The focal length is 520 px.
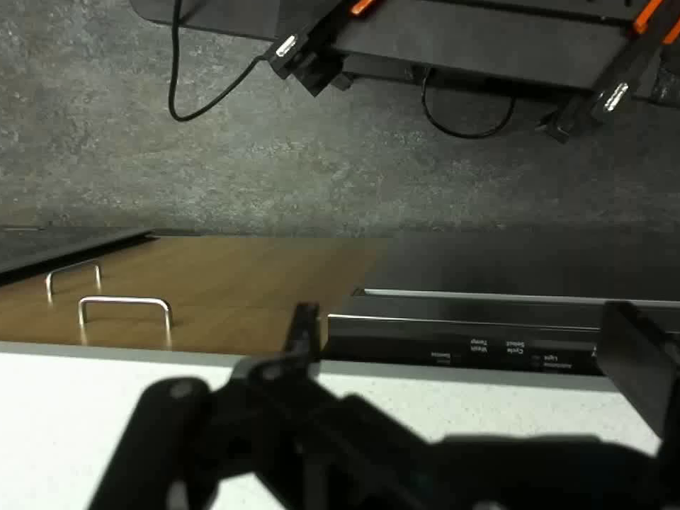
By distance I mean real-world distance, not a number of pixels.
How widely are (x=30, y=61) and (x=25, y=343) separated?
1.195m

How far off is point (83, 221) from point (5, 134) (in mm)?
324

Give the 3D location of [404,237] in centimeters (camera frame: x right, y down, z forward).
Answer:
(12.9, -3.5, 103.0)

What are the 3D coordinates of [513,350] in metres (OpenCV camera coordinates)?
(0.150, 0.082, 0.443)

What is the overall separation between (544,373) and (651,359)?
328 mm

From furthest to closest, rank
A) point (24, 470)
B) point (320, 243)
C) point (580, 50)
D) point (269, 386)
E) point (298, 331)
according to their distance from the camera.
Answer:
1. point (320, 243)
2. point (24, 470)
3. point (580, 50)
4. point (298, 331)
5. point (269, 386)

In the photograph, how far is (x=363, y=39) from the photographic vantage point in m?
0.410

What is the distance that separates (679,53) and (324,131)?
3.213 ft

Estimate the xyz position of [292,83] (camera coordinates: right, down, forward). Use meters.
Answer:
(-0.116, -0.423, 1.289)

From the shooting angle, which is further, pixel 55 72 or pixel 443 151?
pixel 55 72

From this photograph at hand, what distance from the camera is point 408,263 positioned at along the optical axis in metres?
0.752

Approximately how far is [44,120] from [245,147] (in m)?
0.581

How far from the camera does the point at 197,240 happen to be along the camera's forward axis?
48.37 inches

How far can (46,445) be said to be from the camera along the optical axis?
0.483m

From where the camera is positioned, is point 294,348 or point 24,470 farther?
point 24,470

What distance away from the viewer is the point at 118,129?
1.407m

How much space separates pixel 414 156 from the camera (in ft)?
4.118

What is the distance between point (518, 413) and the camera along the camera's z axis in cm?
38.7

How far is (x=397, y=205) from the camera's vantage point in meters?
1.286

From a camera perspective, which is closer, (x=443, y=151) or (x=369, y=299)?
(x=369, y=299)

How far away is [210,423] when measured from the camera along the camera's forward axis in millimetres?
108

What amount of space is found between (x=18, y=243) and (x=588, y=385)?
1112 millimetres

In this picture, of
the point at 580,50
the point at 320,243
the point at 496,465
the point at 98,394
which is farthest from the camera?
the point at 320,243
